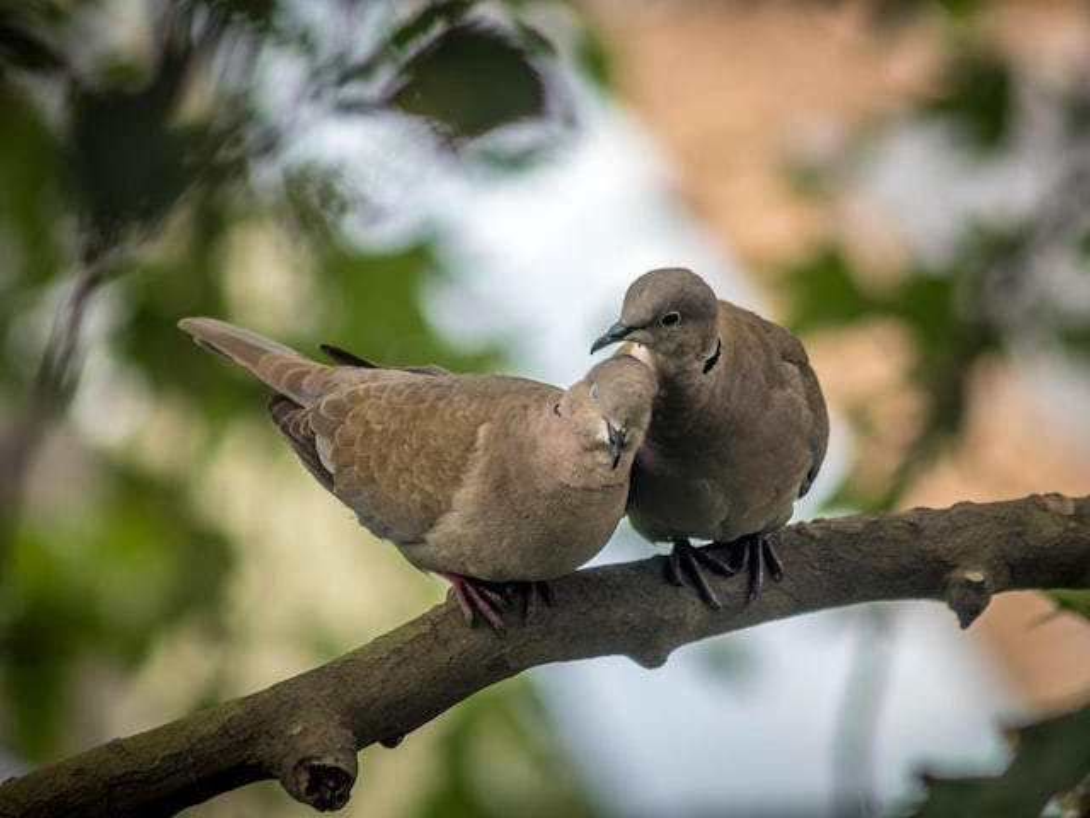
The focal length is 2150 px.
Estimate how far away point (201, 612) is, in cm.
135.0
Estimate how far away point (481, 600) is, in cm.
98.9
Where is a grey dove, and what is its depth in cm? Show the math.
Pixel: (458, 459)
Edge pixels: (179, 326), (622, 506)
Span in pixels = sqrt((622 - 179)^2 + (506 - 326)^2) = 478 px
Physical span ≈ 22.5 cm
Distance = focal length * physical span / span in pixels = 2150 * 22.5 / 478 = 101.2 cm
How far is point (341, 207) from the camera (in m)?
0.741
